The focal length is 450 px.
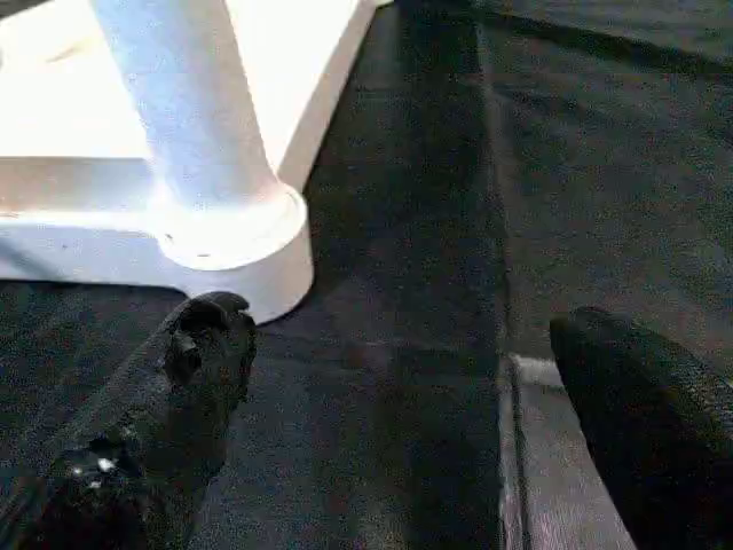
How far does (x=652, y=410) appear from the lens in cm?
6.8

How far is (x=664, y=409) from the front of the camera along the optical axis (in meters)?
0.066

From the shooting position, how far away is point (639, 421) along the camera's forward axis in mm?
71

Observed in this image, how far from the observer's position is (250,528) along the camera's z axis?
5.72 inches

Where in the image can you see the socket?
(235, 235)
